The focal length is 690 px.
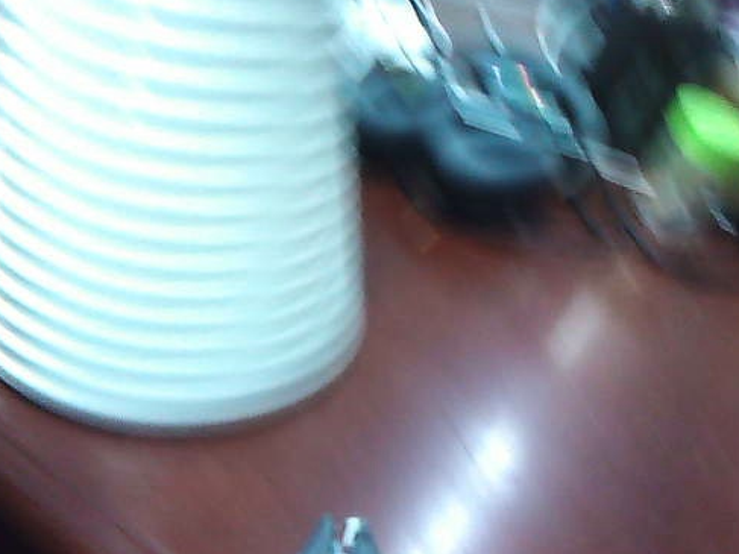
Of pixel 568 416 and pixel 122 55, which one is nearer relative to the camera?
pixel 122 55

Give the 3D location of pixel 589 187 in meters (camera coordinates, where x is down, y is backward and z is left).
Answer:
(-0.071, -0.538, -0.175)

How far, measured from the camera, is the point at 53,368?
25.5 centimetres

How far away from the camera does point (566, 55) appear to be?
59.7 cm

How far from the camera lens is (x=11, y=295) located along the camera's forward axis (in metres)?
0.254

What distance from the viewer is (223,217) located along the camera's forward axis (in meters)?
0.241

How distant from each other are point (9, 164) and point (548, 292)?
0.936 ft

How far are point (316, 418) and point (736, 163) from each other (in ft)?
1.114

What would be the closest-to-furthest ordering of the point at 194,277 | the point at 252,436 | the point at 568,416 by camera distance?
1. the point at 194,277
2. the point at 252,436
3. the point at 568,416

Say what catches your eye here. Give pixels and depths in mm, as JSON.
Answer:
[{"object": "big white ribbed cone-shaped jug", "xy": [158, 176], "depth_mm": 228}]

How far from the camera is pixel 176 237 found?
238 mm

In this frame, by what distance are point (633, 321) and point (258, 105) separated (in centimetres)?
26.6

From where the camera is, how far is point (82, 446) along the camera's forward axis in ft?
0.843

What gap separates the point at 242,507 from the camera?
248 millimetres

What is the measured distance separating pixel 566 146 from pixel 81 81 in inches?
15.72

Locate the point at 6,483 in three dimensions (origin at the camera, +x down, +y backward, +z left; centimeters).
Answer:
(7.0, -24.4, 12.4)

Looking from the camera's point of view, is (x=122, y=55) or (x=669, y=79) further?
(x=669, y=79)

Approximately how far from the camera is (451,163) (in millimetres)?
422
